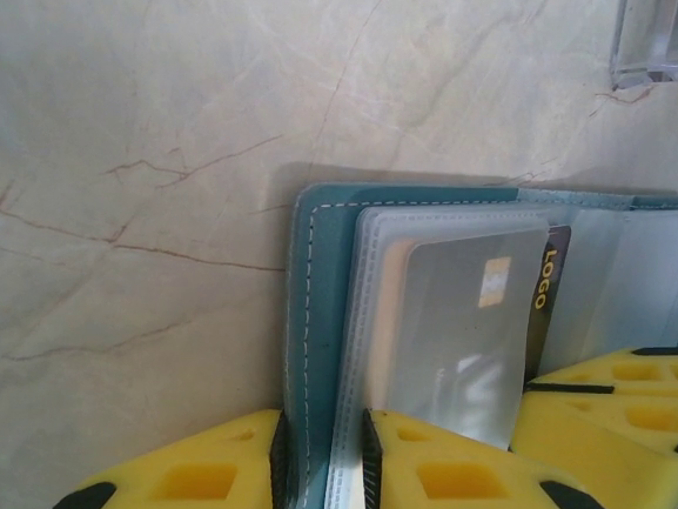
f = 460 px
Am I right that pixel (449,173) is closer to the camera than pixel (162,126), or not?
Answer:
No.
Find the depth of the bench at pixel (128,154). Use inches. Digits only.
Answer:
2.5
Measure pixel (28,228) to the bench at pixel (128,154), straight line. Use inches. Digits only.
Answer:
0.6
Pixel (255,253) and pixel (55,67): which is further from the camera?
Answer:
pixel (255,253)
